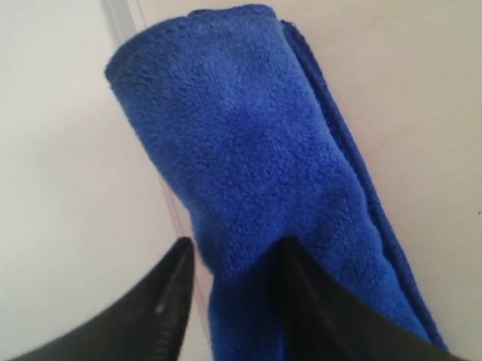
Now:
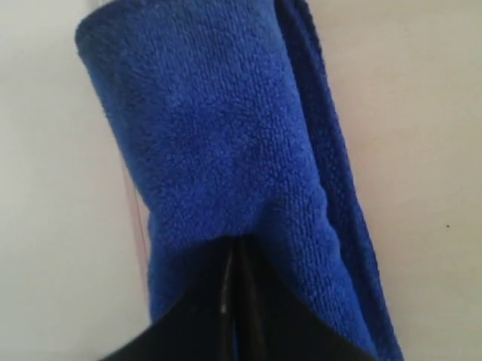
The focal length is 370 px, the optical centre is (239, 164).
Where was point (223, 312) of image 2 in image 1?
on the gripper
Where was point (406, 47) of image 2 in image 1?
[395, 54]
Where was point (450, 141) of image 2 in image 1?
[457, 129]
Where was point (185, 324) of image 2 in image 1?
on the gripper
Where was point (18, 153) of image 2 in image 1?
[83, 206]
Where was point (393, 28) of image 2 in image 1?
[380, 41]
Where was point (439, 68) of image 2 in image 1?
[430, 66]
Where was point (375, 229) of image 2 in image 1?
[402, 226]
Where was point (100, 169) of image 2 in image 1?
[149, 209]
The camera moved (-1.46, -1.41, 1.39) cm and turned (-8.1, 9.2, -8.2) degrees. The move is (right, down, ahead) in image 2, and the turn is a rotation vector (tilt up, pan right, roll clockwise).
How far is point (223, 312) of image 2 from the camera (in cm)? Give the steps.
Same point in image 1: it moves with the camera, so can't triangulate
Depth ~ 7.8 cm
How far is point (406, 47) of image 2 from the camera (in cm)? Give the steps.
Same point in image 1: (395, 54)
Lens distortion: small
Corrected for the turn = (395, 54) rotated by (8.1, -9.2, 8.2) degrees = (352, 22)
Disparity in x = 352 - 406 = -54 px
Pixels from centre = 352 - 239 = 113 px
Depth = (focal length * move right - pixels from centre * move ahead) / disparity = (370 * (-1.46) - 113 * 1.39) / (-54) = (-540.2 - 157.07) / (-54) = -697.27 / (-54) = 12.9 cm
